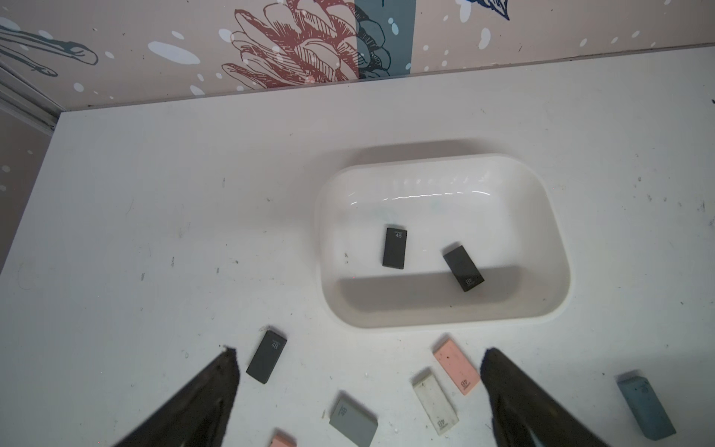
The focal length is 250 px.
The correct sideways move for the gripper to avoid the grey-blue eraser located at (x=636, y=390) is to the left.
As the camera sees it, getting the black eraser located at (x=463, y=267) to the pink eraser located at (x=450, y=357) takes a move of 2.4 cm to the left, 8.4 cm down and 2.6 cm back.
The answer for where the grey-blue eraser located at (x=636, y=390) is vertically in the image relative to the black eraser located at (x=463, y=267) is down.
